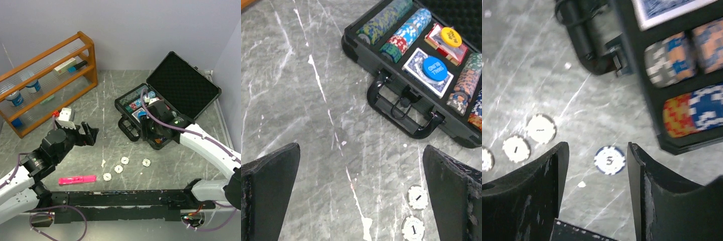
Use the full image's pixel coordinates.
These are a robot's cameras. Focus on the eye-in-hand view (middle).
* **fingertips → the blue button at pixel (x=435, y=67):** 29 centimeters
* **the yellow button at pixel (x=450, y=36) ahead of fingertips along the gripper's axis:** 34 centimeters
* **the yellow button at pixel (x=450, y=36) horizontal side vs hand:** right
